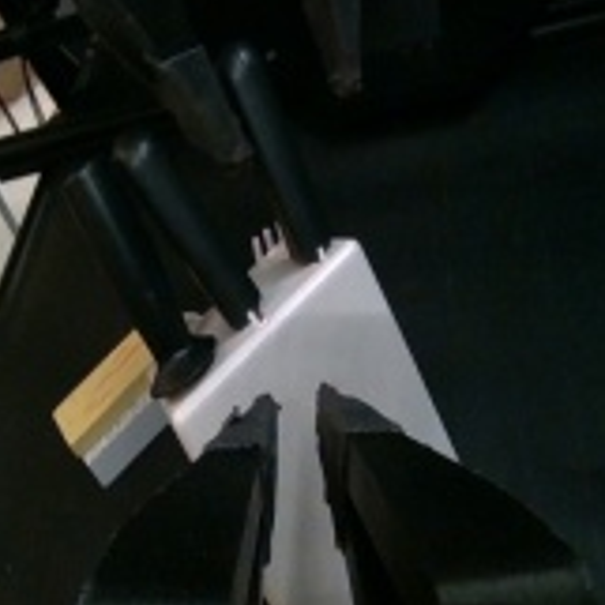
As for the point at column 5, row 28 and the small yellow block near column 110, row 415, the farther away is the point at column 5, row 28.
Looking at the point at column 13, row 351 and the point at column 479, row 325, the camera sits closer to the point at column 479, row 325.
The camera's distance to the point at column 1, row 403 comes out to 15.0 inches.
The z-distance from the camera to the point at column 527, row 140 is 15.2 inches.
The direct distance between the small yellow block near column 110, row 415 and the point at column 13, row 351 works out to 5.7 inches.
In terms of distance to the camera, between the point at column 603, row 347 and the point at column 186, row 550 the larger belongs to the point at column 603, row 347.
